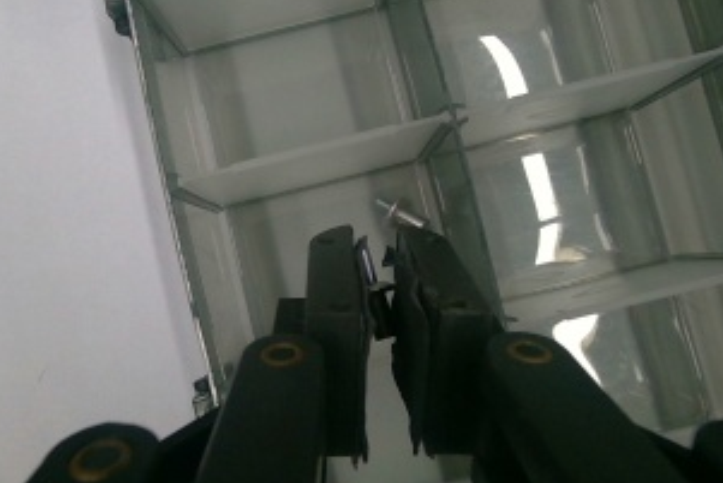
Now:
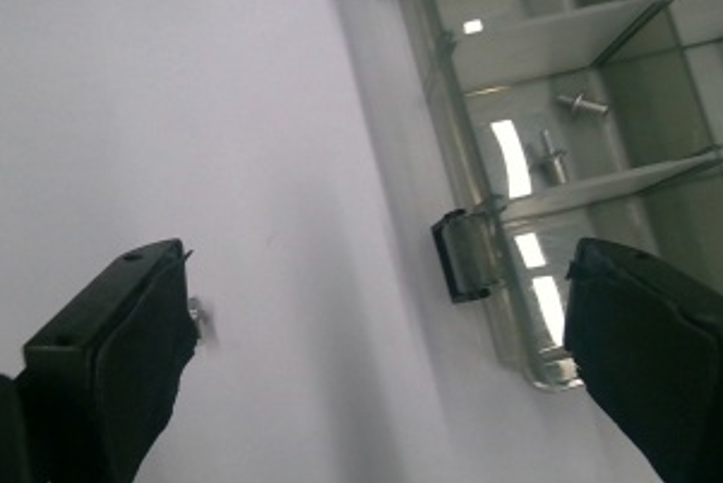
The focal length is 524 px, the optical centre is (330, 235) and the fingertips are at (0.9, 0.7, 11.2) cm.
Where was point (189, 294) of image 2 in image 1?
out of view
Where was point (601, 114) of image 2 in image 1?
[418, 227]
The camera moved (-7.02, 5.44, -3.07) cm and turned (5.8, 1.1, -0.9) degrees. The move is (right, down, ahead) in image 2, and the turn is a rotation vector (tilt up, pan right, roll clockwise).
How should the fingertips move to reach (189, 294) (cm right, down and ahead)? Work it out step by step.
Same point in image 1: out of view, so can't triangulate
Depth by eye ≈ 17.8 cm
Right of the camera = (x − centre x) × depth / focal length = (189 − 330) × 17.8 / 524 = -4.8 cm
Down from the camera = (y − centre y) × depth / focal length = (294 − 235) × 17.8 / 524 = 2.0 cm
From the fingertips = (right, down, depth) − fingertips = (-4.8, 2.0, 17.8) − (0.9, 0.7, 11.2) = (-5.7, 1.3, 6.6) cm
Is that point where the fingertips would close? no
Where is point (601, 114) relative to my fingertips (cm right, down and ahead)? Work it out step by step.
Same point in image 1: (418, 227)
Lens distortion: small
Without the rotation = (418, 227) rotated by (-5.8, -1.1, 0.9) degrees = (408, 281)
Disparity in x = 408 − 601 = -193 px
Pixels from centre = 408 − 330 = 78 px
Depth = (focal length × move right − pixels from centre × move ahead) / disparity = (524 × (-7.02) − 78 × (-3.07)) / (-193) = (-3678.48 − (-239.46)) / (-193) = -3439.02 / (-193) = 17.8 cm
Right of the camera = (x − centre x) × depth / focal length = (601 − 330) × 17.8 / 524 = 9.2 cm
Down from the camera = (y − centre y) × depth / focal length = (114 − 235) × 17.8 / 524 = -4.1 cm
From the fingertips = (right, down, depth) − fingertips = (9.2, -4.1, 17.8) − (0.9, 0.7, 11.2) = (8.3, -4.8, 6.6) cm
Is that point where the fingertips would close? no
